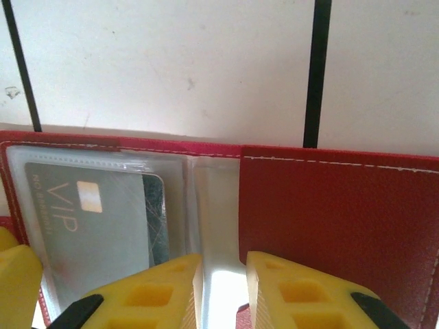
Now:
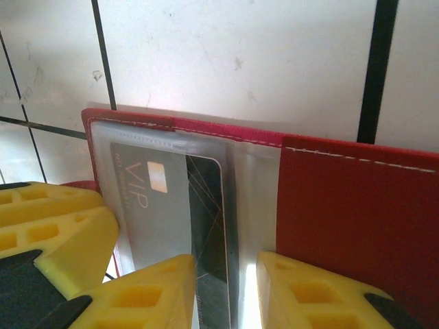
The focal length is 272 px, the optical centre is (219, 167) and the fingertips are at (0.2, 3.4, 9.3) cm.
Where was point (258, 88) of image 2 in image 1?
[211, 106]
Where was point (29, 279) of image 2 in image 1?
out of view
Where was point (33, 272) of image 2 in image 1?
out of view
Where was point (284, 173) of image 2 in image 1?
[244, 181]
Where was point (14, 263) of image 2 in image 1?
out of view
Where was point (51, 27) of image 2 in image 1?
out of view
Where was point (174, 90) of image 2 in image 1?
[119, 108]
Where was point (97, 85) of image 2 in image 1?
[12, 103]
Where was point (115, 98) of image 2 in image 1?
[40, 118]
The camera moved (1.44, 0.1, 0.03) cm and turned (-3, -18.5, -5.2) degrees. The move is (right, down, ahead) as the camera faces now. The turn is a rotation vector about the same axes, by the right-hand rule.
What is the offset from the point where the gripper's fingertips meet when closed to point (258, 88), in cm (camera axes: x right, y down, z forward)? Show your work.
Match in image 1: (211, 106)
Lens distortion: small
Without the rotation = (211, 106) rotated by (3, 18.5, 5.2) degrees = (308, 91)
Shift in x = 308 - 258 = 50 px
Pixels from centre = 308 - 219 = 89 px
Depth = (focal length * move right - pixels from centre * move ahead) / shift = (272 * 1.44 - 89 * 0.03) / 50 = (391.68 - 2.67) / 50 = 389.01 / 50 = 7.8 cm
Right of the camera = (x - centre x) * depth / focal length = (258 - 219) * 7.8 / 272 = 1.1 cm
Down from the camera = (y - centre y) * depth / focal length = (88 - 167) * 7.8 / 272 = -2.3 cm
From the fingertips = (right, down, depth) - fingertips = (1.1, -2.3, 7.8) - (0.2, 3.4, 9.3) = (0.9, -5.7, -1.5) cm
Between the fingers? no
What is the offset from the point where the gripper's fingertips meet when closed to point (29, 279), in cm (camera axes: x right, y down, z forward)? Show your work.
Match in image 1: out of view, so can't triangulate
Depth by eye ~ 8.7 cm
Right of the camera = (x - centre x) * depth / focal length = (29 - 219) * 8.7 / 272 = -6.1 cm
Down from the camera = (y - centre y) * depth / focal length = (279 - 167) * 8.7 / 272 = 3.6 cm
From the fingertips = (right, down, depth) - fingertips = (-6.1, 3.6, 8.7) - (0.2, 3.4, 9.3) = (-6.3, 0.2, -0.6) cm
Between the fingers? no
